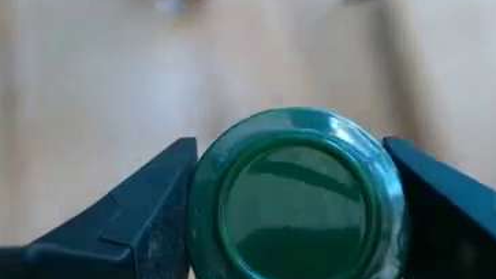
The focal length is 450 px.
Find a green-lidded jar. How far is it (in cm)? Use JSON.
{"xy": [298, 224], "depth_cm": 7.7}
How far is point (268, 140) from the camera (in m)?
0.08
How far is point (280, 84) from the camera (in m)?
0.31
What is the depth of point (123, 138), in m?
0.28
